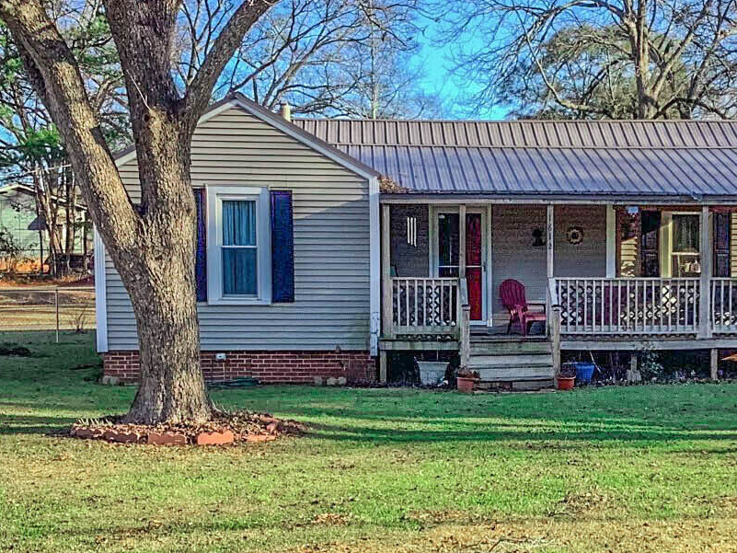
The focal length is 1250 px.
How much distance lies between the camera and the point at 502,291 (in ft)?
59.3

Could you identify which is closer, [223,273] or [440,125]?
[223,273]

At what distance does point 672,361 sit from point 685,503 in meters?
9.81

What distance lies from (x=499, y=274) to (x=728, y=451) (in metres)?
9.21

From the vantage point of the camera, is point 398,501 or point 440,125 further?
point 440,125

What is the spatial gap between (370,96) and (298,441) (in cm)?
3514

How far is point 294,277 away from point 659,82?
63.7 feet

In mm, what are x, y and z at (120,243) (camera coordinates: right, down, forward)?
(-2163, -270, 11637)

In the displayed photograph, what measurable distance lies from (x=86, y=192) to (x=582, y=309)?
299 inches

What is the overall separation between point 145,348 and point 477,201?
22.1 feet

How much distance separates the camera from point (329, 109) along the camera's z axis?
44590mm

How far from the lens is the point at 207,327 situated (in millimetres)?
17126

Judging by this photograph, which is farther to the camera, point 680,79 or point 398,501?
point 680,79

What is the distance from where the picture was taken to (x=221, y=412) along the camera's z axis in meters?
12.4

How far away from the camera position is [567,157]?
2015 cm

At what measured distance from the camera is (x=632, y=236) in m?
19.7

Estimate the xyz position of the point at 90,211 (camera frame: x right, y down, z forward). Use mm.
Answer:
(-2449, -560, 11844)

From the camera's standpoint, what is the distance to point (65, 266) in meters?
44.7

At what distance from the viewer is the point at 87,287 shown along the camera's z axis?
4005cm

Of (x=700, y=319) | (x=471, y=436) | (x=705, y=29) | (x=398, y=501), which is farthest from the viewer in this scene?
(x=705, y=29)

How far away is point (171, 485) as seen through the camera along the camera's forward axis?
9359 millimetres

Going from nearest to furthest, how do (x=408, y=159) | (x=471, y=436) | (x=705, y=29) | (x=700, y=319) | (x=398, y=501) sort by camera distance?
(x=398, y=501) < (x=471, y=436) < (x=700, y=319) < (x=408, y=159) < (x=705, y=29)

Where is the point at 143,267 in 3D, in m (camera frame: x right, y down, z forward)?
(-1.97, -0.06, 11.67)
